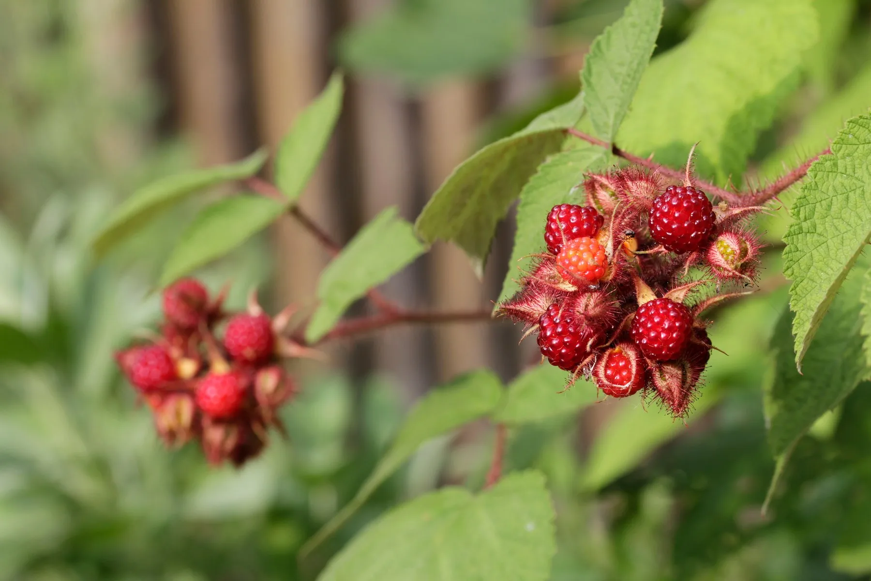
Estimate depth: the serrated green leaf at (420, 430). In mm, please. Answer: Around 299 millimetres
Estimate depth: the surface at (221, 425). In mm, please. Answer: Around 307 millimetres
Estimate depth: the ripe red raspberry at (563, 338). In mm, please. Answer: Around 224 millimetres
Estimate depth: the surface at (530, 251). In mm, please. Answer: Around 241 millimetres
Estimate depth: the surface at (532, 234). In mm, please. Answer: Around 243 millimetres
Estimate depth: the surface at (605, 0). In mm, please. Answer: Around 428 millimetres
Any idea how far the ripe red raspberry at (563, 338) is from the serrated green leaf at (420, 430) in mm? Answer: Around 83 millimetres
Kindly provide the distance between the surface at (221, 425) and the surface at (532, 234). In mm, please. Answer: Around 105 millimetres
